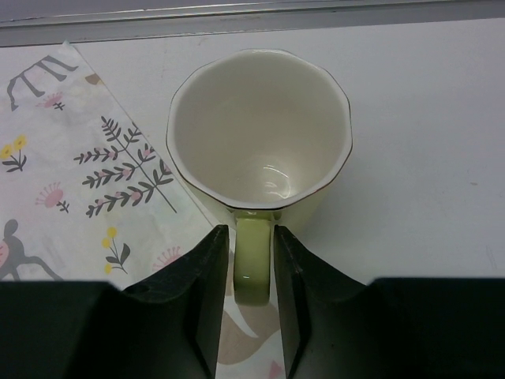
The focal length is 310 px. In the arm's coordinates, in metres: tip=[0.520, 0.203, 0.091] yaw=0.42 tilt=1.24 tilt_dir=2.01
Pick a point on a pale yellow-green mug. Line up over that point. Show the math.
Pale yellow-green mug: pixel (260, 138)
Going straight down, the gripper lands at: (249, 231)
Error right in the image ≈ 0.006 m
Error up in the image ≈ 0.061 m
Image right, in the arm's axes = (cos(yaw), sin(yaw)) = (cos(0.42), sin(0.42)) = (0.913, 0.408)
Image up, in the arm's axes = (-sin(yaw), cos(yaw)) = (-0.408, 0.913)
Move = error right × image right + error up × image up = 0.006 × (0.913, 0.408) + 0.061 × (-0.408, 0.913) = (-0.019, 0.058) m
Goal = tip + move = (0.520, 0.203) + (-0.019, 0.058) = (0.501, 0.261) m
Distance to move = √((-0.019)² + 0.058²) = 0.061 m
Already lined up (within 0.02 m)? 0.061 ≥ 0.02, so no
